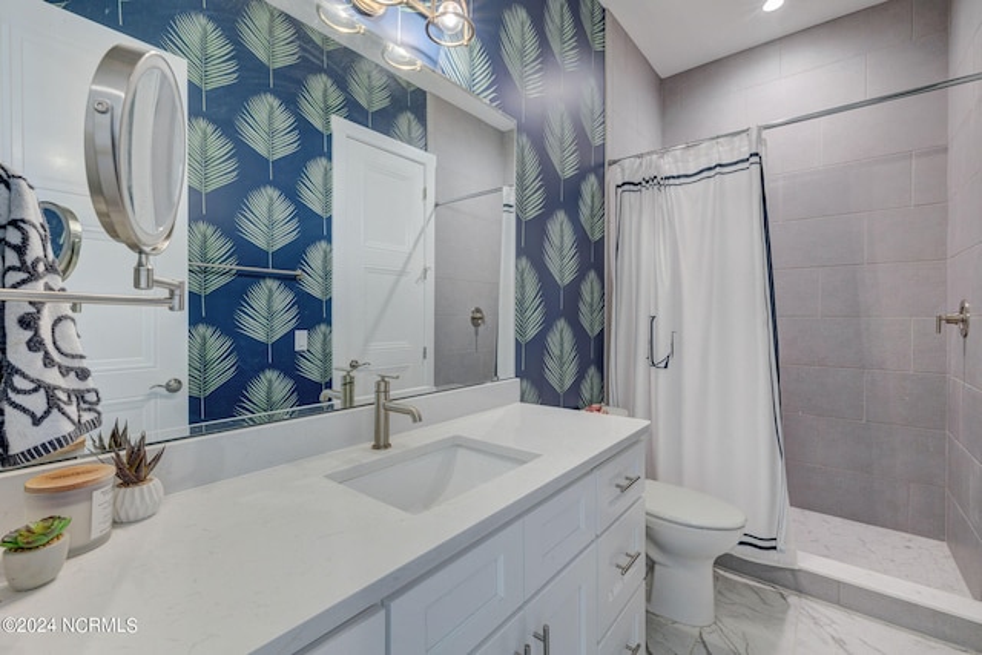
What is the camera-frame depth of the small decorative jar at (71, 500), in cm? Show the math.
Edge pixels: (70, 465), (70, 557)
Real span across the line of sight ~ 12.7 cm
Span in the image = 557 - 465 = 92 px
Focal length ~ 440 px
Depth = focal length * real span / span in the image = 440 * 12.7 / 92 = 60.7 cm
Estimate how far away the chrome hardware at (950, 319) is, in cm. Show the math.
Edge pixels: (964, 299), (964, 339)
Real span across the line of sight ~ 15.9 cm
Span in the image = 339 - 299 = 40 px
Depth = focal length * real span / span in the image = 440 * 15.9 / 40 = 174.9 cm
